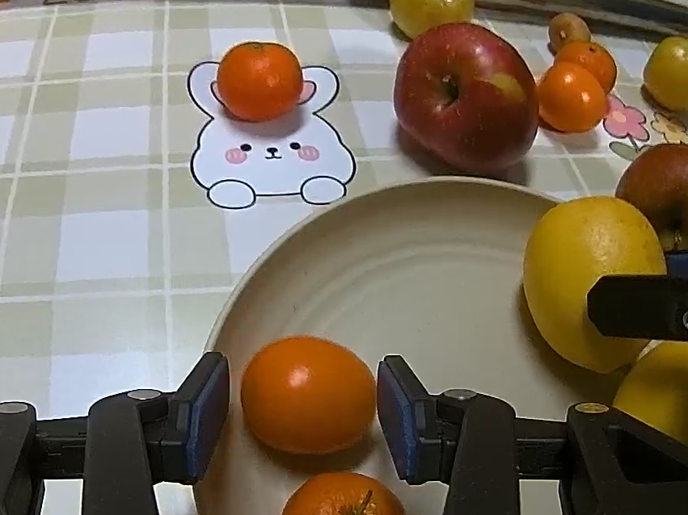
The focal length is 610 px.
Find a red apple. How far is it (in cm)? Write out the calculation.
Location: (466, 92)
Opposite edges: (403, 53), (533, 139)
Apparent size = √((533 − 403)² + (139 − 53)²) = 156 px
True size ≈ 6.4 cm
Depth = focal length × true size / apparent size = 610 × 6.4 / 156 = 25.0 cm
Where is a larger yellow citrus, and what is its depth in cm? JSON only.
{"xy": [587, 237], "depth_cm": 17.7}
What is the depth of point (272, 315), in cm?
18.8
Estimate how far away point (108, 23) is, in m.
0.299
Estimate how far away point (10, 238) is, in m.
0.212
